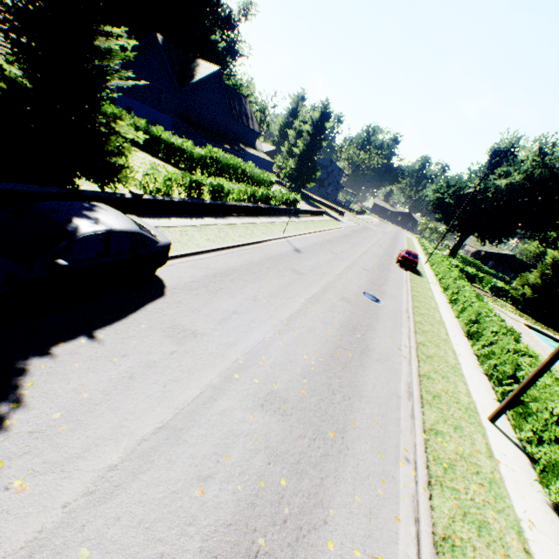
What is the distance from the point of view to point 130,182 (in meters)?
15.5

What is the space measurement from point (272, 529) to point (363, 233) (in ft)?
130

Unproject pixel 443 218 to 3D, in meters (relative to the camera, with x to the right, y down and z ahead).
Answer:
(33.69, -12.49, 57.50)

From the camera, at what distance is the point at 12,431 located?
143 inches

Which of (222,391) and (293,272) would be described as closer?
(222,391)

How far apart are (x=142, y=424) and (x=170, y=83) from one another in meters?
40.4

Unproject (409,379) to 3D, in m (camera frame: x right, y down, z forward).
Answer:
(4.17, 3.21, 8.98)

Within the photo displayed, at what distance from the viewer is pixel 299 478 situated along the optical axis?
4.64m

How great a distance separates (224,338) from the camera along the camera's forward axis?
23.0 feet

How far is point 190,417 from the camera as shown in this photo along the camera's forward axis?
4812 mm

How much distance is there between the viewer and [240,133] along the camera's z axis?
46.6m

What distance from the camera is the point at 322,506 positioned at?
14.4 ft

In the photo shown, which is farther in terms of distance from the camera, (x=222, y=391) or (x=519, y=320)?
(x=519, y=320)

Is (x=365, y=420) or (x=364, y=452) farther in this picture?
(x=365, y=420)

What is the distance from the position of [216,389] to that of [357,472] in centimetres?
308

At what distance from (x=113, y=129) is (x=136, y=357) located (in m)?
8.85

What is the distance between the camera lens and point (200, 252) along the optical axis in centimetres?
1100

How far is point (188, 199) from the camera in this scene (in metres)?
14.1

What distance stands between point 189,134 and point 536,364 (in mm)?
41650

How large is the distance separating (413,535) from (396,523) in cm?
29

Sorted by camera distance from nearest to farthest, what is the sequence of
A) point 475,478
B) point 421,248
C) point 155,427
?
point 155,427 < point 475,478 < point 421,248

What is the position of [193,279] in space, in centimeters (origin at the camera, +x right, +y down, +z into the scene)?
(-278, -1, 904)

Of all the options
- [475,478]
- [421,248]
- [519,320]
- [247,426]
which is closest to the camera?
[247,426]
